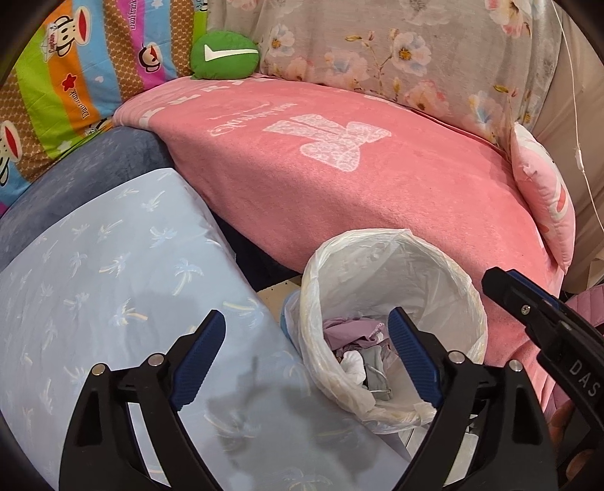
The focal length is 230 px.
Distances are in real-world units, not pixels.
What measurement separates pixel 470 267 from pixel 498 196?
0.877 ft

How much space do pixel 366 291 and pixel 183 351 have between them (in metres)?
0.35

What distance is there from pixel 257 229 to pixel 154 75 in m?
0.92

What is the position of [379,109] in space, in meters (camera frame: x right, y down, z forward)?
(0.230, -0.443, 0.626)

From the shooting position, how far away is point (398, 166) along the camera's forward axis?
0.39 m

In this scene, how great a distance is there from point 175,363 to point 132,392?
2.3 centimetres

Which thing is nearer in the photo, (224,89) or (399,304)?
(399,304)

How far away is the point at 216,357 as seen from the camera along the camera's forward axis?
19.4 cm

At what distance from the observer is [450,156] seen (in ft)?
1.53

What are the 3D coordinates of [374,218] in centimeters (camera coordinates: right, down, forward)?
(9.9, -4.2, 32.9)

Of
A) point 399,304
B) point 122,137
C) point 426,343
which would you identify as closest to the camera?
point 426,343

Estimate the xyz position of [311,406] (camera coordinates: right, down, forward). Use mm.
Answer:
(4, 143, 174)

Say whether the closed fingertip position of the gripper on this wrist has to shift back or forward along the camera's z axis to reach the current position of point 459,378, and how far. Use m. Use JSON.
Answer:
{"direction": "back", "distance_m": 0.071}

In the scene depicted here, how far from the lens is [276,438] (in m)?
0.15

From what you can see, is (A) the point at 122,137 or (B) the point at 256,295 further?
(A) the point at 122,137

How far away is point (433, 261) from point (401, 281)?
72mm

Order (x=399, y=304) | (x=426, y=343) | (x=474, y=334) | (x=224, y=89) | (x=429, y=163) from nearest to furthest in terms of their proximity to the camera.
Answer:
(x=426, y=343) < (x=474, y=334) < (x=399, y=304) < (x=429, y=163) < (x=224, y=89)

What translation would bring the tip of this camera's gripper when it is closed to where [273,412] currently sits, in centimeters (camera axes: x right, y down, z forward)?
(-3.0, 11.2, 3.7)

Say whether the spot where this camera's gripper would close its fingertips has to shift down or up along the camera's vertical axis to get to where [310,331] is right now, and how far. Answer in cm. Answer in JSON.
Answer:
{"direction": "down", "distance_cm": 4.2}

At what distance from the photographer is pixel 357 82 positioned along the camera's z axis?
75.1cm

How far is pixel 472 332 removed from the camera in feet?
0.76

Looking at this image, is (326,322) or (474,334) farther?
(326,322)

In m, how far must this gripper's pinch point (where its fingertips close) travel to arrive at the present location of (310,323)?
0.08

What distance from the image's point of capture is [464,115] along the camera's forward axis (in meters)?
0.60

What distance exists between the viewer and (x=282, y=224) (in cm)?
43.1

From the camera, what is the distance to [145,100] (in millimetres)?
603

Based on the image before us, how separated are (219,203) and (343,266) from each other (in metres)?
0.35
